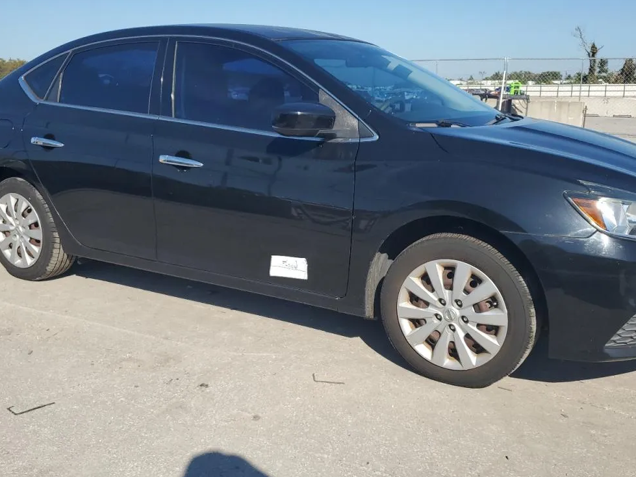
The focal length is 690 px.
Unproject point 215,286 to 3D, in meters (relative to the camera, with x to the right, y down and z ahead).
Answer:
(-0.75, 0.35, 5.06)

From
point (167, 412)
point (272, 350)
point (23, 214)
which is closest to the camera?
point (167, 412)

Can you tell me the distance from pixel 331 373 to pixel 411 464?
91 cm

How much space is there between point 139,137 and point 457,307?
2.16m

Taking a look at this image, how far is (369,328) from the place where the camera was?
4274 millimetres

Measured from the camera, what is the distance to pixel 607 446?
2924mm

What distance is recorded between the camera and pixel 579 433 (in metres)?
3.03

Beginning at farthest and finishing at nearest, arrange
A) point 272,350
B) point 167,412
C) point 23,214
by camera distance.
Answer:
point 23,214
point 272,350
point 167,412

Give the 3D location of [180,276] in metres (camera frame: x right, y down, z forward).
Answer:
(-0.84, 0.23, 4.21)

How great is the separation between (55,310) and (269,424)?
2118 millimetres

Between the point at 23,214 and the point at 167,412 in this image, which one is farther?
the point at 23,214

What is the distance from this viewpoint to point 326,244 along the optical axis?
362 cm

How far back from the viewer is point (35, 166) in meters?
4.65

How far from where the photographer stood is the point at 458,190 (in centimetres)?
324

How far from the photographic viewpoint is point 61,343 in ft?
13.1

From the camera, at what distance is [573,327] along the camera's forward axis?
3142 mm

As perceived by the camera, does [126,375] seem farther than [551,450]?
Yes

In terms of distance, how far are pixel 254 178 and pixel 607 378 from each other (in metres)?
2.16

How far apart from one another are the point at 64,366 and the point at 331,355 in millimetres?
1435

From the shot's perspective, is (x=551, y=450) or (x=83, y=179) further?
(x=83, y=179)

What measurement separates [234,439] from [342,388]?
2.29 ft

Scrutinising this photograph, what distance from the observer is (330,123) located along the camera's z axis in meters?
3.48

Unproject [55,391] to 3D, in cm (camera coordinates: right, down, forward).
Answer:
(-129, 75, 339)
